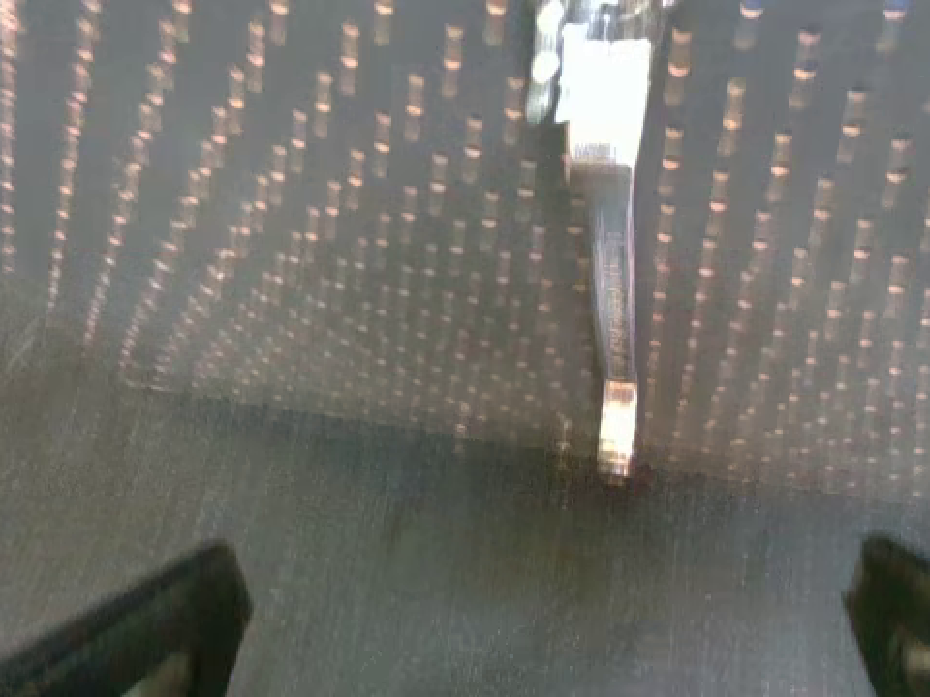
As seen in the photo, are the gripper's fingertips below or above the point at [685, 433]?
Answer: below
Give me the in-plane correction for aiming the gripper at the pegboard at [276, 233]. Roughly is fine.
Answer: left by 97 mm, then up by 14 mm
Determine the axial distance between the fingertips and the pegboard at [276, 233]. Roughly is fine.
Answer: 135 mm
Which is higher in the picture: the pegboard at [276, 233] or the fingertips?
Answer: the pegboard at [276, 233]
